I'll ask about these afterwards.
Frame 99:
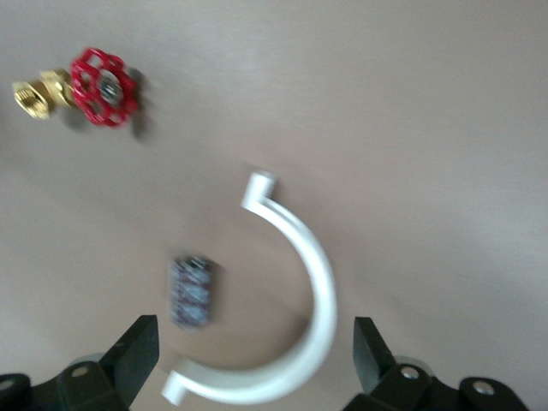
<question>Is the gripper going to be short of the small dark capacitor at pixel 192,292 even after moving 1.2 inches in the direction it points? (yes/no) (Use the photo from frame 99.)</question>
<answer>yes</answer>
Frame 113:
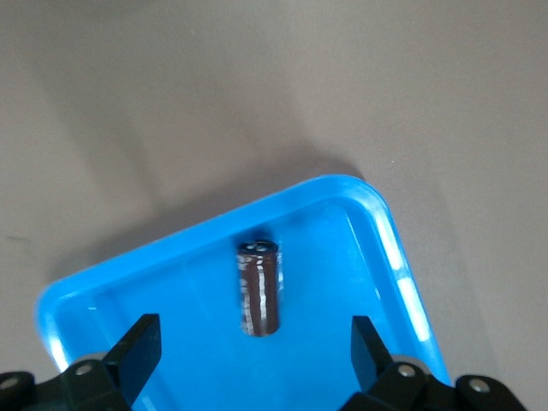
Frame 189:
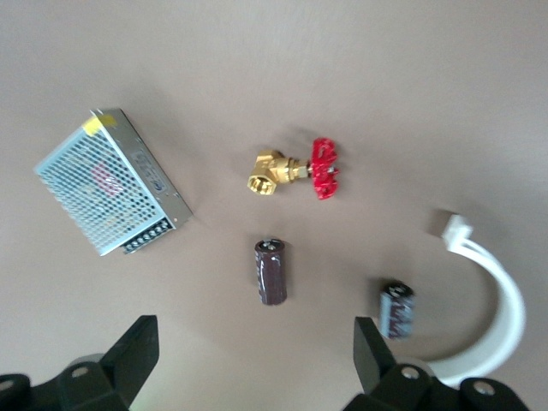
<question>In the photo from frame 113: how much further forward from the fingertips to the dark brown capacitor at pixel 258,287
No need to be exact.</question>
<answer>2 inches</answer>
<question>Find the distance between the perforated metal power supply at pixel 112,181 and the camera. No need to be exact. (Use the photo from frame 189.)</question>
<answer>12 inches</answer>
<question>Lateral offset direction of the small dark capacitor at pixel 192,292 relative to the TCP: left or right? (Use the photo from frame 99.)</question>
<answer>left</answer>
